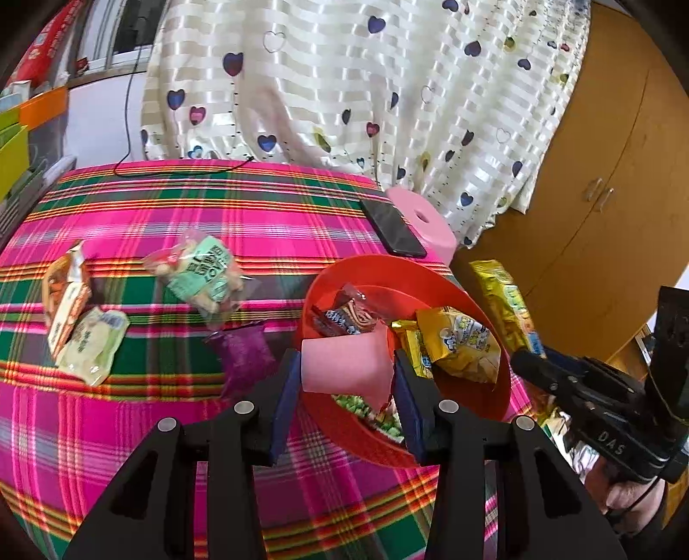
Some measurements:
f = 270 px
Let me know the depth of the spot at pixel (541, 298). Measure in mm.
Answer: 763 millimeters
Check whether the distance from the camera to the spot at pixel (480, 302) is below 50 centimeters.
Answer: no
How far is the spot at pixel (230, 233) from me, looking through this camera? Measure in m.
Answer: 0.317 meters
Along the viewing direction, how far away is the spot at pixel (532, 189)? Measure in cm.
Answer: 74.5 centimeters
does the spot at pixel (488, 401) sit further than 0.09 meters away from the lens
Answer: yes
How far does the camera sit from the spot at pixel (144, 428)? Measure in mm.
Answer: 135 millimeters
